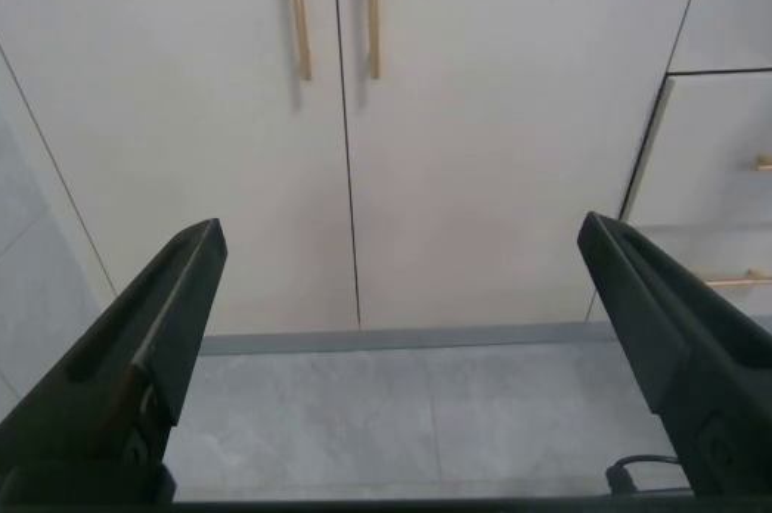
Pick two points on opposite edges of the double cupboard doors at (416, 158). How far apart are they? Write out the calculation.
Physical size ≈ 76.7 cm
Edge pixels: (53, 158), (635, 158)
Apparent size = 635 - 53 = 582 px
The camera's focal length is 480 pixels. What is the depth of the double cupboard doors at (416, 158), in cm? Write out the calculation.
Depth = focal length · physical size / apparent size = 480 · 76.7 / 582 = 63.3 cm
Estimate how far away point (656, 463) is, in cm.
76.2
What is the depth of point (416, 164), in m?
0.645
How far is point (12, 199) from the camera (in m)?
0.586
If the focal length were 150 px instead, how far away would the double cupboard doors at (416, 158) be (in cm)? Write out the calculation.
Depth = focal length · physical size / apparent size = 150 · 76.7 / 582 = 19.8 cm
